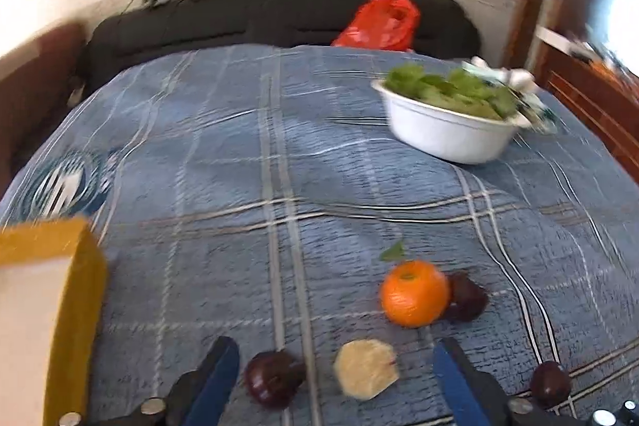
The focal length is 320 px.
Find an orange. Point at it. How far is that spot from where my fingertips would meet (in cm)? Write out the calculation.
Where the fingertips would meet: at (336, 338), depth ≈ 13.1 cm
Orange: at (414, 296), depth ≈ 16.0 cm
Ahead = object depth - fingertip depth = 16.0 - 13.1 = 2.9 cm
Right of the fingertips ≈ 4.0 cm
Down from the fingertips ≈ -1.4 cm
Total distance = √(ahead² + right² + down²) = √(2.9² + 4.0² + (-1.4)²) = 5.1 cm
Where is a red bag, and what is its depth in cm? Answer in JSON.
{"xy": [385, 22], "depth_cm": 77.3}
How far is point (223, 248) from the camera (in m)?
0.203
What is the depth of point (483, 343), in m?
0.173
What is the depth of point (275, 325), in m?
0.173
